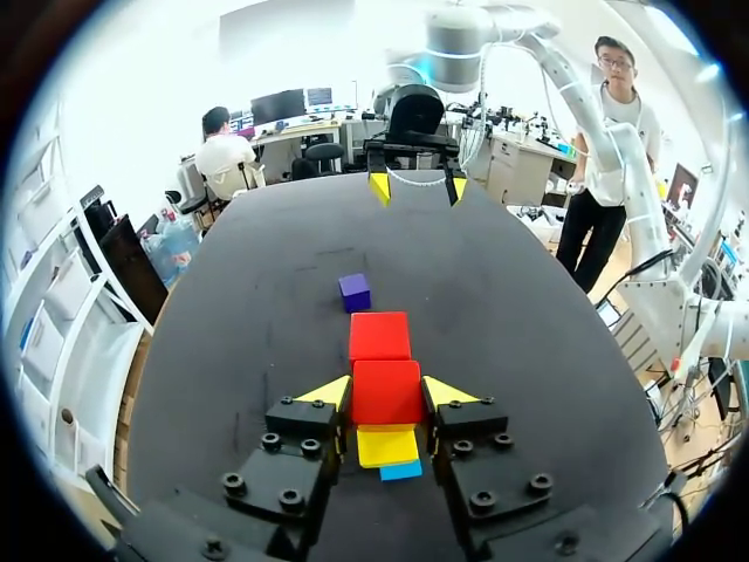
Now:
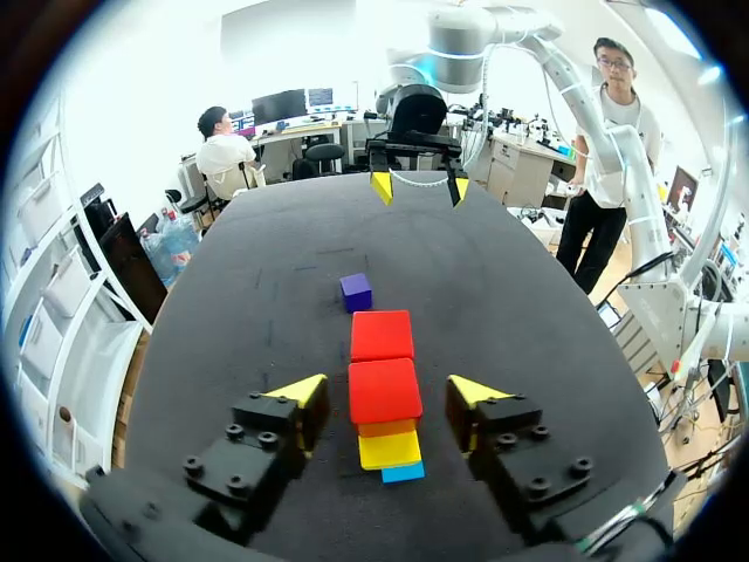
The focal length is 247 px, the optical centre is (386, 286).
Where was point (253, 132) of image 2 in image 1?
[252, 133]
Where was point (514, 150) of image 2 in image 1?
[513, 148]
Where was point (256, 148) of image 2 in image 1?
[256, 148]
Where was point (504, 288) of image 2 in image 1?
[503, 287]
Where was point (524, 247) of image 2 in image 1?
[523, 246]
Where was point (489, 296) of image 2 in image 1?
[488, 295]
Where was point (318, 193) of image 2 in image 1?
[318, 193]
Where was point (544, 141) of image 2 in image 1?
[544, 138]
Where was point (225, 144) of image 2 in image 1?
[224, 145]
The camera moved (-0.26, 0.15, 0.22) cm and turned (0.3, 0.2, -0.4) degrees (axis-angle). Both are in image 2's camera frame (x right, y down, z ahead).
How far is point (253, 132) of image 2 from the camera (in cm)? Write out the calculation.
Same point in image 1: (252, 133)
Lens distortion: too large to triangulate
Depth by eye ≈ 181.7 cm
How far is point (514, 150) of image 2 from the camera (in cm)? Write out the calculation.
Same point in image 1: (513, 148)
Lens distortion: too large to triangulate
Depth by eye ≈ 148.3 cm
